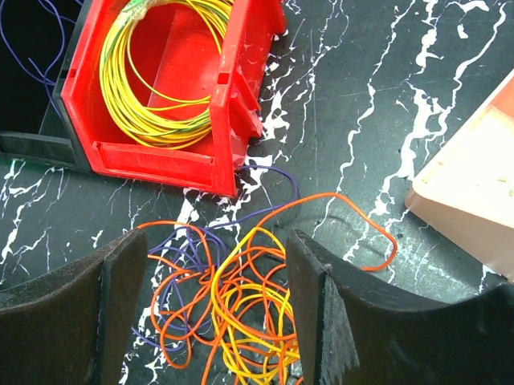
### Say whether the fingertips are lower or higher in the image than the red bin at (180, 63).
Lower.

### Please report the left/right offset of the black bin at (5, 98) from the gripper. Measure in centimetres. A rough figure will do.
Left: 19 centimetres.

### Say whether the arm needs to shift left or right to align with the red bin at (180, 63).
Left.

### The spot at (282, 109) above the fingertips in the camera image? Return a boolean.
True.

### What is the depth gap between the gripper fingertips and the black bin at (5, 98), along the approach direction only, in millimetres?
About 186 millimetres.

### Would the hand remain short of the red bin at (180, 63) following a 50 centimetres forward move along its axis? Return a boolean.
False

